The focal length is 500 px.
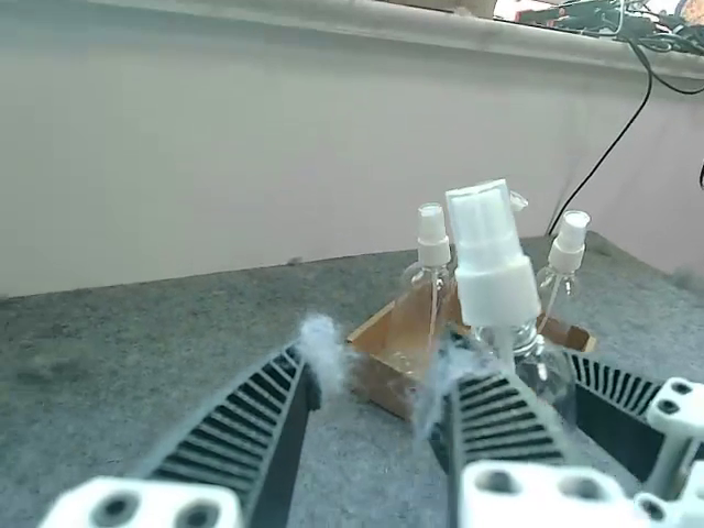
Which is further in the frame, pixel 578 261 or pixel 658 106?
pixel 658 106

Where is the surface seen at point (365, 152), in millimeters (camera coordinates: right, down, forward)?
(15, -115, 512)

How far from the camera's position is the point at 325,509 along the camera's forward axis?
11.31 inches

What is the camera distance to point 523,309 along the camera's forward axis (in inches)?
5.87

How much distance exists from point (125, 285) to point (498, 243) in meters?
0.419

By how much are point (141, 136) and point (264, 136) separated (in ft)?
0.344

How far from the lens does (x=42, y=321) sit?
0.413m

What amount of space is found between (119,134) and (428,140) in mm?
303

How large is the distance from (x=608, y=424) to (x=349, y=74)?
39.3cm

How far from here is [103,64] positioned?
1.249 feet

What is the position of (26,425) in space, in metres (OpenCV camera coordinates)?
(-0.207, 0.103, 0.318)

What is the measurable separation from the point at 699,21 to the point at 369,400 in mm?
714

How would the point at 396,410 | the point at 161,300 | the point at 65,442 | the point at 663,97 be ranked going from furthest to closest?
the point at 663,97, the point at 161,300, the point at 396,410, the point at 65,442

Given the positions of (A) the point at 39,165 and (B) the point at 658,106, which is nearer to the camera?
(A) the point at 39,165

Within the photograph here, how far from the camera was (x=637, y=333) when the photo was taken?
49.3 centimetres

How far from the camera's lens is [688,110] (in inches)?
27.54

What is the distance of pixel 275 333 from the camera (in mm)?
432

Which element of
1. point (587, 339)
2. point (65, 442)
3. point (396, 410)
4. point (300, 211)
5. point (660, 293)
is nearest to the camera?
point (65, 442)

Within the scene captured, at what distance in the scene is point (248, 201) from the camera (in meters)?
0.480

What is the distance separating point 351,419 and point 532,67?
0.433 meters

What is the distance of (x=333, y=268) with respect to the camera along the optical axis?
54.7 cm

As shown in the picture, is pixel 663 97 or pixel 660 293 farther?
pixel 663 97

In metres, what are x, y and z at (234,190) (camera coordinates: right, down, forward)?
(-0.110, -0.069, 0.469)
